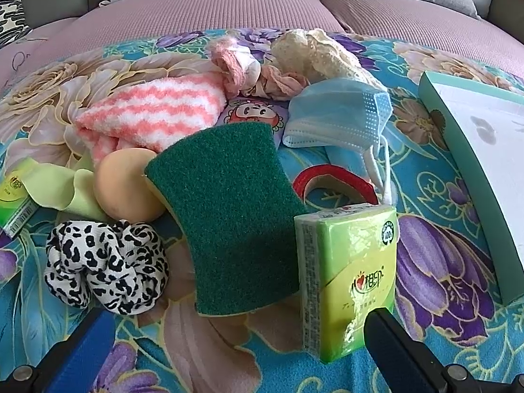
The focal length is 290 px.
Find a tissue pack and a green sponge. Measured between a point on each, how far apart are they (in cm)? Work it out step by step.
Tissue pack: at (347, 247), depth ~ 10.9 cm
Green sponge: at (230, 196), depth ~ 14.4 cm
Difference across the image ~ 5.2 cm
Depth difference = 14.4 - 10.9 = 3.5 cm
Straight-line distance = sqrt(difference across the image**2 + depth difference**2) = sqrt(5.2**2 + 3.5**2) = 6.3 cm
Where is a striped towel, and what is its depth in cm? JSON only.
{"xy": [153, 114], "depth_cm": 18.8}
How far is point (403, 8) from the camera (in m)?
0.446
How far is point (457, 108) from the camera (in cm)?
23.1
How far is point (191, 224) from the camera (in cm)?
13.9
